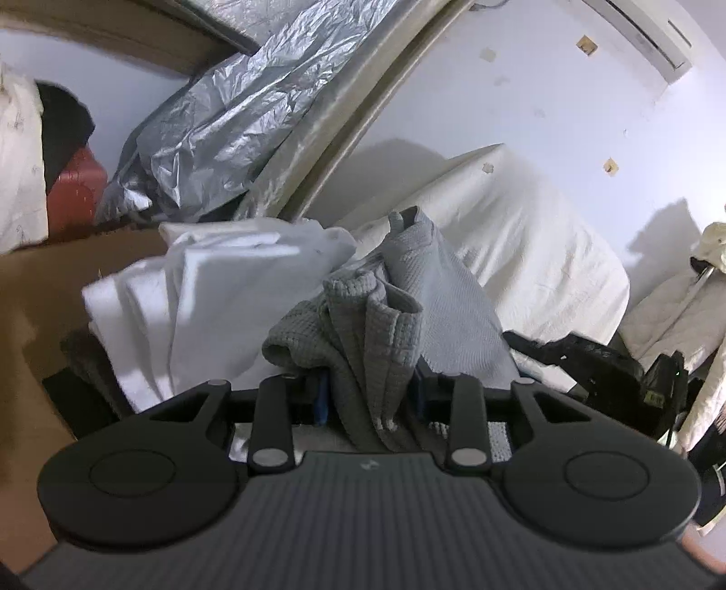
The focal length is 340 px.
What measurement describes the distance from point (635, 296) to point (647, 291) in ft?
0.228

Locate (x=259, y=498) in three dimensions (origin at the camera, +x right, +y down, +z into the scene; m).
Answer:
(-0.019, 0.036, 0.052)

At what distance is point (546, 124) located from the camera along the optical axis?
1089mm

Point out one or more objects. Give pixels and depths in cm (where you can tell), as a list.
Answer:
- black bag (92,376): 23.2 cm
- brown cardboard sheet (27,317)
- gray waffle-knit garment (363,327)
- white cloth (204,295)
- cream sheet (521,236): 88.1 cm
- red box (75,191)

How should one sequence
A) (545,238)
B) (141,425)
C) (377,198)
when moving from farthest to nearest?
(377,198) → (545,238) → (141,425)

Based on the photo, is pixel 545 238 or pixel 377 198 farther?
pixel 377 198

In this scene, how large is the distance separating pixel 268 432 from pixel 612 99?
5.593ft

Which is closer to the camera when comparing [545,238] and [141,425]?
[141,425]

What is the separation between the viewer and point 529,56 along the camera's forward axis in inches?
41.29

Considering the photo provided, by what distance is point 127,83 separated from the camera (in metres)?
0.428

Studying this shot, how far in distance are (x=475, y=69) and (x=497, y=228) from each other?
0.774 metres

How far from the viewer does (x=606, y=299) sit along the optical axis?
837mm

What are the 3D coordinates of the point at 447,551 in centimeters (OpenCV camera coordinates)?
(1.3, 3.9, 4.0)

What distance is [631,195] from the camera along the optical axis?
3.392 ft

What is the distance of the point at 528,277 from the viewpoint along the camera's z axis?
0.852 m

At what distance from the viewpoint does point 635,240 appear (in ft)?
3.455

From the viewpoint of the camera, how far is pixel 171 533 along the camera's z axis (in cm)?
3.9

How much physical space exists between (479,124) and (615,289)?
798mm
